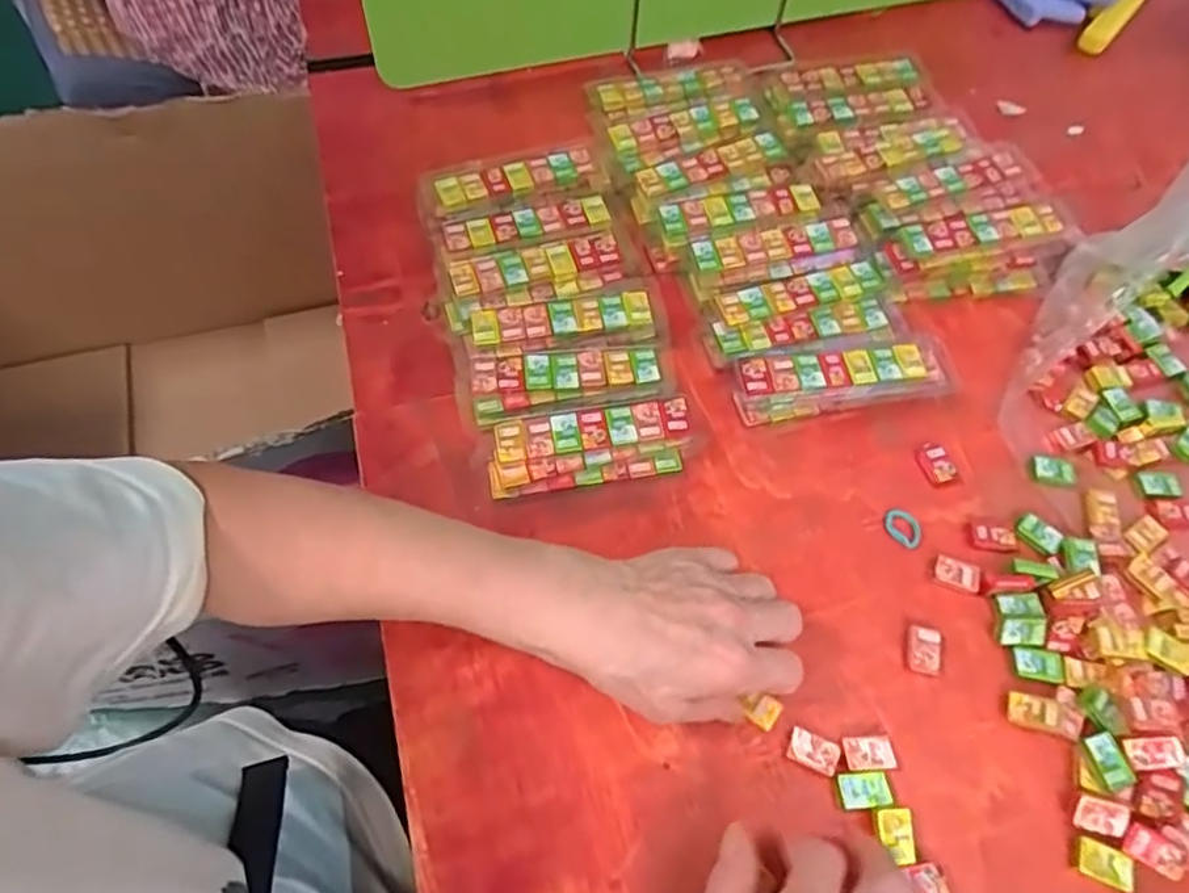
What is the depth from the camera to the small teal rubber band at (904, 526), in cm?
46.0
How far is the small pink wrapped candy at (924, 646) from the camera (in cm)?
42.2
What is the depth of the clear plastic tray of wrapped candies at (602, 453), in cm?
46.3
